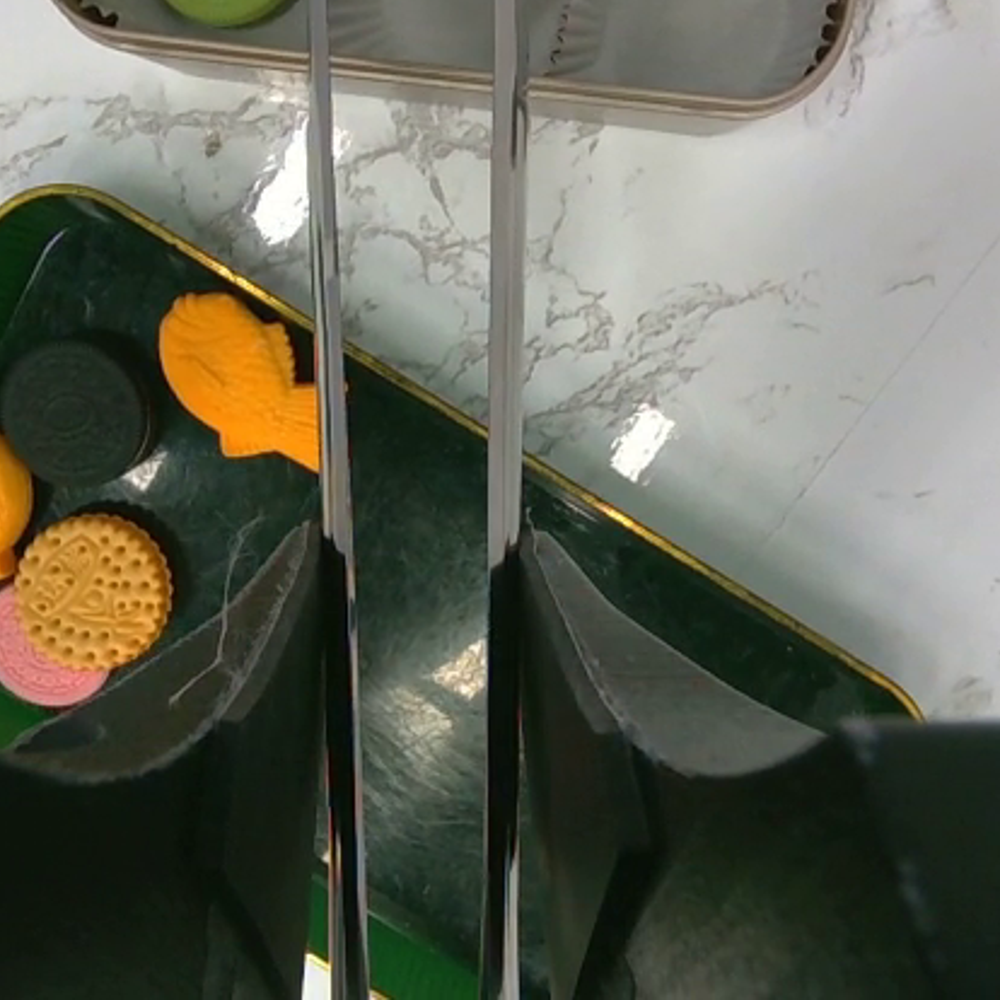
Imagine sliding the orange flower cookie seen at column 92, row 578 to where the dark green tray seen at column 66, row 262 is: how far left/right, up/down and forward/back does it go, by the camera's axes?
Left: 1 cm, up: 10 cm, back: 1 cm

Is the orange flower cookie seen at column 92, row 578 too big across to fit between gripper fingers set to 10 cm? (Y/N)
N

In the camera image, is the dark green tray seen at column 66, row 262 up or down from the pink cookie seen at column 44, row 684?
Up

Does the pink cookie seen at column 44, row 684 have to move left or right to be centred horizontally in the picture?
Right

